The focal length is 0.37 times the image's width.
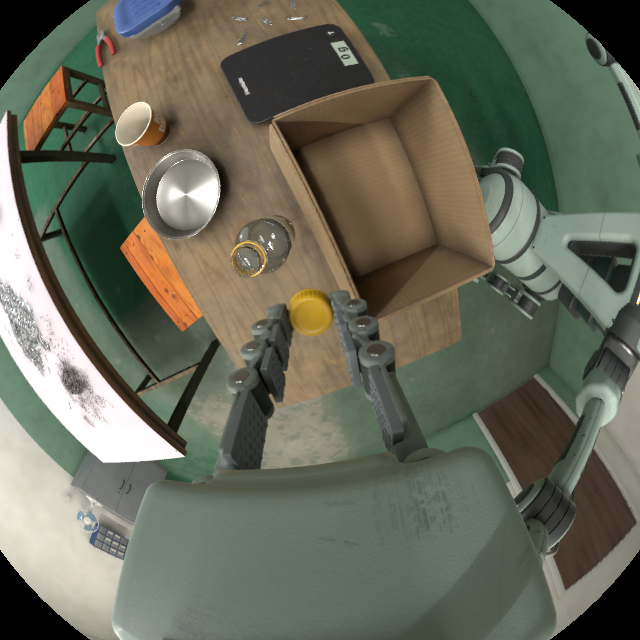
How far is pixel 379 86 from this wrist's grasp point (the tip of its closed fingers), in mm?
248

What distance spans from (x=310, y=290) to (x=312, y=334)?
0.03 metres

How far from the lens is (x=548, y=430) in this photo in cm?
124.1

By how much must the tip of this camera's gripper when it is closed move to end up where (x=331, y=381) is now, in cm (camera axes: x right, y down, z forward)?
(3.1, 13.5, 37.2)

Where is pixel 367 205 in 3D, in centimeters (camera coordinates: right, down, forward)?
(7.8, -18.8, 35.3)

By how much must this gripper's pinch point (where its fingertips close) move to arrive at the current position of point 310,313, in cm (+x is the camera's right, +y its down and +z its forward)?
(-0.1, -0.7, 0.8)

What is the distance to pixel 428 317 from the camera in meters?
0.46

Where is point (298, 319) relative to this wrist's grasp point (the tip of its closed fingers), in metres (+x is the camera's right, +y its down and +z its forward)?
(-0.009, -0.003, 0.010)

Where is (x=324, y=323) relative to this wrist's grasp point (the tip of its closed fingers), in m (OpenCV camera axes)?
(0.009, -0.001, 0.012)

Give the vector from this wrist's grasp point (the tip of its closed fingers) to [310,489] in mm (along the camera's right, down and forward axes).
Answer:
(4, 29, -113)

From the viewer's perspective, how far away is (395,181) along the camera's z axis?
1.097 feet

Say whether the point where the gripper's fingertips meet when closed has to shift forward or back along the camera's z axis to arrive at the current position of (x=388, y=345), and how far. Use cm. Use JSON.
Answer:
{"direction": "back", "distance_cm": 5.6}

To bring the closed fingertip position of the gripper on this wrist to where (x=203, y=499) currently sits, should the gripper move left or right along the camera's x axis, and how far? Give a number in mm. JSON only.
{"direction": "left", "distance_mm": 19}

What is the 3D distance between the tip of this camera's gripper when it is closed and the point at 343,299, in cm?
2.6

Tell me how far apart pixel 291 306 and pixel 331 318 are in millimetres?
28

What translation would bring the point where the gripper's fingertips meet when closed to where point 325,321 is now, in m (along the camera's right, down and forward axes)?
(0.009, -0.002, 0.011)

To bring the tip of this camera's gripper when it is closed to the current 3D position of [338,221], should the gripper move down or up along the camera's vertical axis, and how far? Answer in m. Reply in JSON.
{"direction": "up", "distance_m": 0.164}

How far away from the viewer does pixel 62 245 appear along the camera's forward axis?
3.008 feet

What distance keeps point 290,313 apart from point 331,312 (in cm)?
2.7

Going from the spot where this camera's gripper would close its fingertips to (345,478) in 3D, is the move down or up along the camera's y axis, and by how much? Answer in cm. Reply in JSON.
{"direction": "down", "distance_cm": 2.8}
